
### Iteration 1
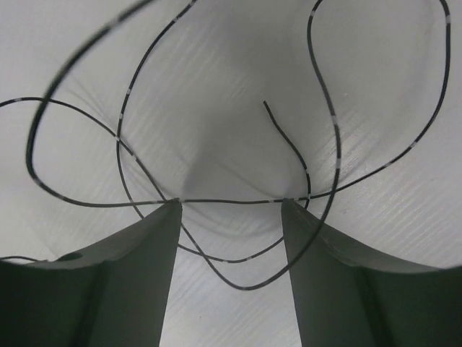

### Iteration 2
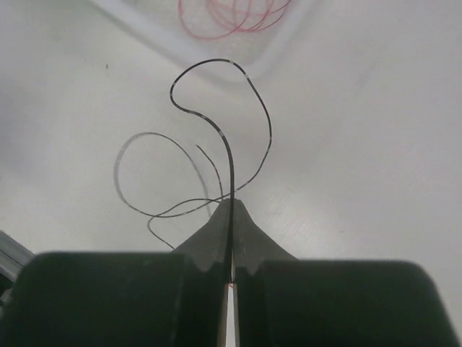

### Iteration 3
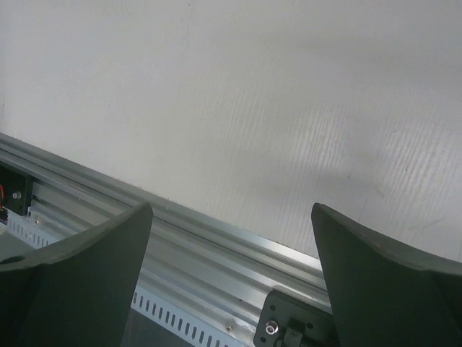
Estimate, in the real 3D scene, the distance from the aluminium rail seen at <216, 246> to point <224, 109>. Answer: Looks like 16 centimeters.
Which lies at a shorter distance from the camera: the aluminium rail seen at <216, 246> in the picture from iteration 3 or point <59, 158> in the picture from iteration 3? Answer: The aluminium rail seen at <216, 246> in the picture from iteration 3 is in front.
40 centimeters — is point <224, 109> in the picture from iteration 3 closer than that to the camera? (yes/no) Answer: yes
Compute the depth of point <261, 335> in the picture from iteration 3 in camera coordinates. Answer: Around 31 centimeters.
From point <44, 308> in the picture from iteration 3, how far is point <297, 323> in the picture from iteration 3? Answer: Roughly 28 centimeters in a straight line.
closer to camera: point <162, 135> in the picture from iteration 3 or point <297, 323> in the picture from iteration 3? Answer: Looks like point <297, 323> in the picture from iteration 3.
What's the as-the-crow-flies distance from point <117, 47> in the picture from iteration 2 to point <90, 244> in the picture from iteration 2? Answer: ~27 centimeters
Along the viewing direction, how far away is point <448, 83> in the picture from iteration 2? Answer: It's about 37 centimeters away.
